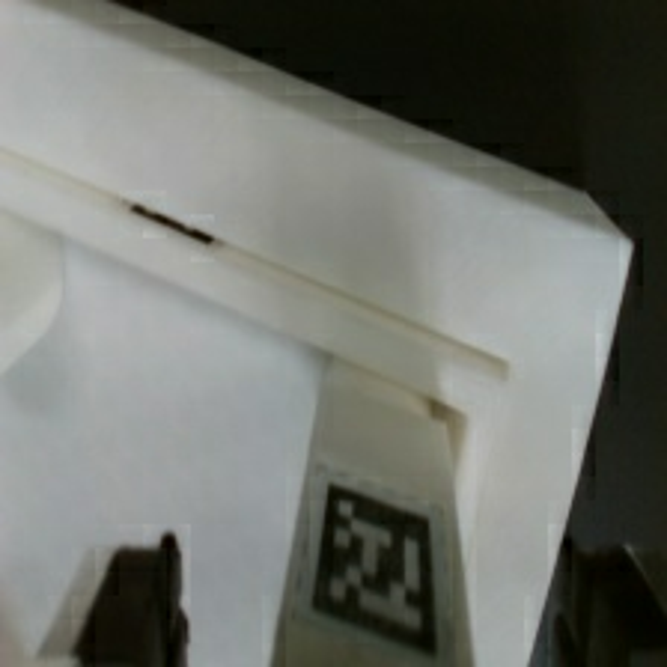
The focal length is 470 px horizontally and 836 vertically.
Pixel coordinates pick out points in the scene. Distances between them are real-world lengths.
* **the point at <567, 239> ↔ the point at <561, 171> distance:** 2.7 cm
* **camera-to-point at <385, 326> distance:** 11.0 cm
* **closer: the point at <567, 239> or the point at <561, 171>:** the point at <567, 239>
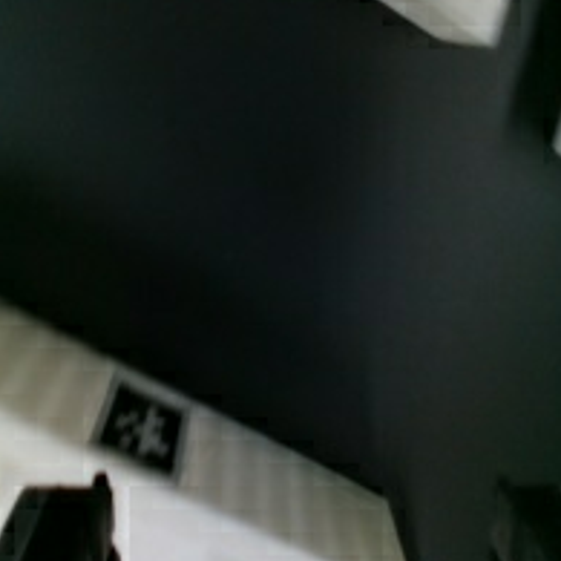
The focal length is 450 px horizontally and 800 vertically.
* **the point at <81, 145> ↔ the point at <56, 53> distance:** 1.5 cm
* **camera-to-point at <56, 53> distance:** 12.6 cm
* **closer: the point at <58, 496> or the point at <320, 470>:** the point at <58, 496>
